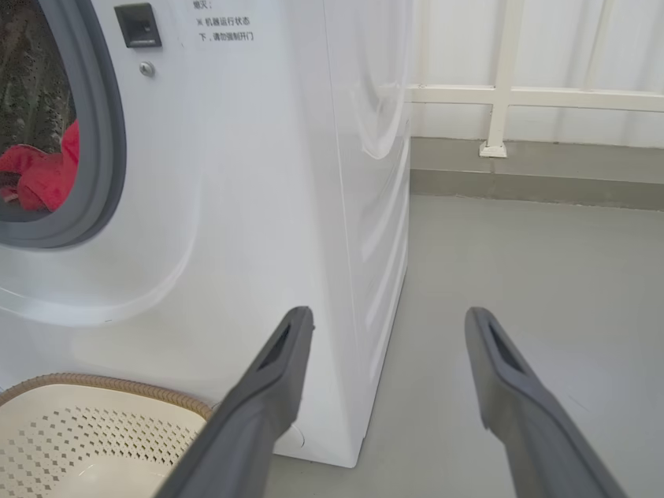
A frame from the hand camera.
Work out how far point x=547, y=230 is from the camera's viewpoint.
The camera is 78.0 cm from point x=547, y=230.
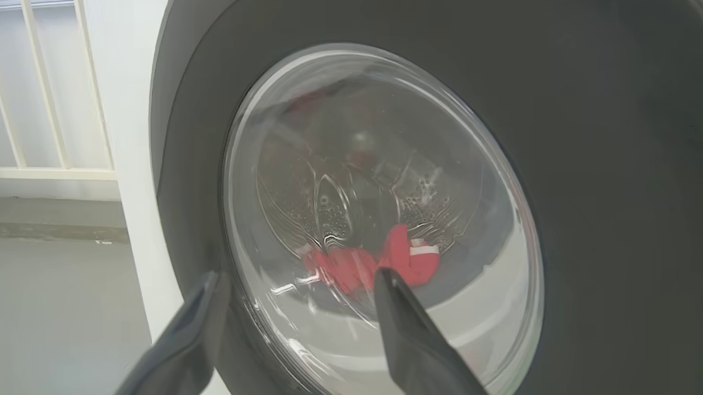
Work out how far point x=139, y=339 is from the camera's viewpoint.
The camera is 78.5 cm from point x=139, y=339.
